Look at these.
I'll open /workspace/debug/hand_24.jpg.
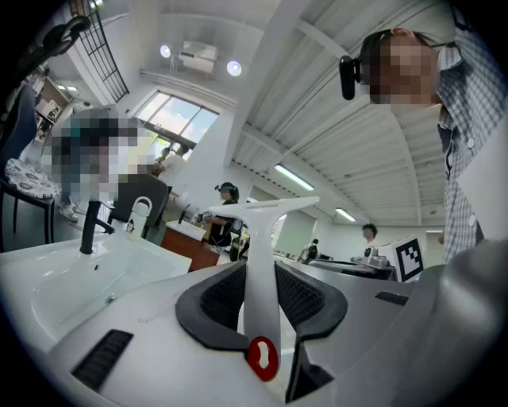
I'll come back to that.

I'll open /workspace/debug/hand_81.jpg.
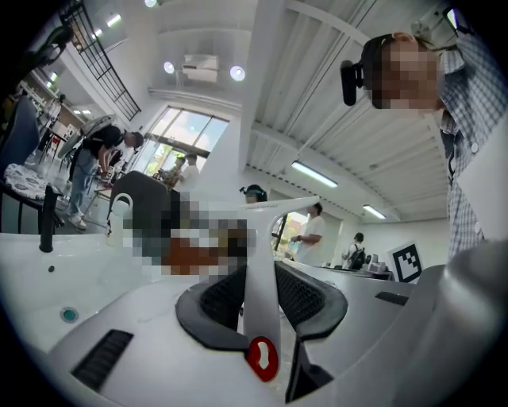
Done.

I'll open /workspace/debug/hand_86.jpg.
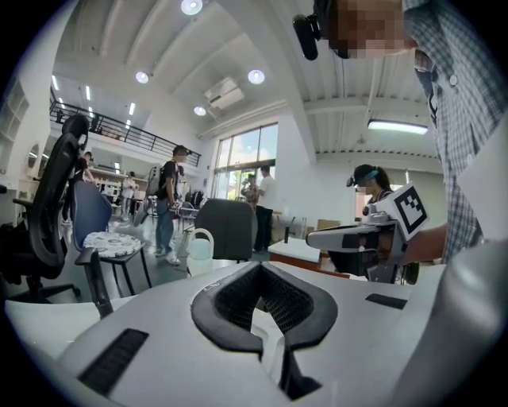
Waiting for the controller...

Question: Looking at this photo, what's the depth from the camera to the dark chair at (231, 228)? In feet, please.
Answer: roughly 2.5 ft

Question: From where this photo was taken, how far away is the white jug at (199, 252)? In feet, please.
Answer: roughly 1.1 ft

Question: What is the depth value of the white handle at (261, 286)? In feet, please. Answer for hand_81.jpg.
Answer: roughly 0.3 ft

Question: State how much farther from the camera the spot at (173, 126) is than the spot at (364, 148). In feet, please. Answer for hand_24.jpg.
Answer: roughly 6.5 ft

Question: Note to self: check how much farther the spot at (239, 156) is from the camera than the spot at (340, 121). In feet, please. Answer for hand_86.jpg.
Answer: roughly 10.8 ft

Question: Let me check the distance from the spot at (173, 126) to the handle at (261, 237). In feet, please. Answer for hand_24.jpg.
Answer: roughly 18.1 ft

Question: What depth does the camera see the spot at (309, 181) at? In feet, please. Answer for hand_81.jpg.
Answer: roughly 11.6 ft

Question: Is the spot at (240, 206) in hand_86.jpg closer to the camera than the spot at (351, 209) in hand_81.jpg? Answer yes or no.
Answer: yes

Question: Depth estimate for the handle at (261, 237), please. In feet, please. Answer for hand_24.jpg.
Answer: roughly 0.4 ft

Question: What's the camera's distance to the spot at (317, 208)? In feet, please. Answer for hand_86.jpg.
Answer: roughly 10.2 ft

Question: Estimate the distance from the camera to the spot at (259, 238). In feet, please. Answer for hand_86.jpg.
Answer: roughly 7.1 ft

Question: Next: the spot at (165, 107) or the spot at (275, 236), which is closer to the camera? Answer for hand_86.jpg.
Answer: the spot at (275, 236)

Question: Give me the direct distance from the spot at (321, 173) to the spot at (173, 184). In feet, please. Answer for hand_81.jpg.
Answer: roughly 11.0 ft

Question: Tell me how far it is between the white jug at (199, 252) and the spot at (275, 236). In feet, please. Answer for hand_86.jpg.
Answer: roughly 10.4 ft

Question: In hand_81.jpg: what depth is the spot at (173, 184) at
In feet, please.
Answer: roughly 6.9 ft

